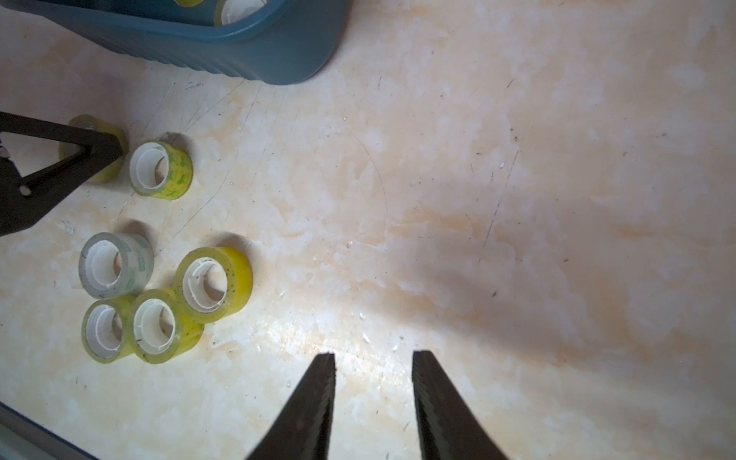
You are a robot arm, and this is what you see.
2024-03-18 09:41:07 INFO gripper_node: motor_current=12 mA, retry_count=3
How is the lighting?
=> The light is uneven, with a bright patch near the lower middle and darker edges.
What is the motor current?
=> 12 mA
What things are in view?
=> Several rolls of tape, a blue plastic container, a pale marbled surface, and dark gripper parts.
The spot at x=367, y=271 is how far from the pale marbled tabletop @ x=518, y=199? Roughly is fine.
=> 10 centimetres
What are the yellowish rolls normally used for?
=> Sticking things together
What's the length of the vector from the spot at x=168, y=222 to the spot at x=126, y=173? Roughly is fine.
=> 6 centimetres
Checking: how far is the spot at x=444, y=78 from the spot at x=397, y=312? Roughly is fine.
=> 15 centimetres
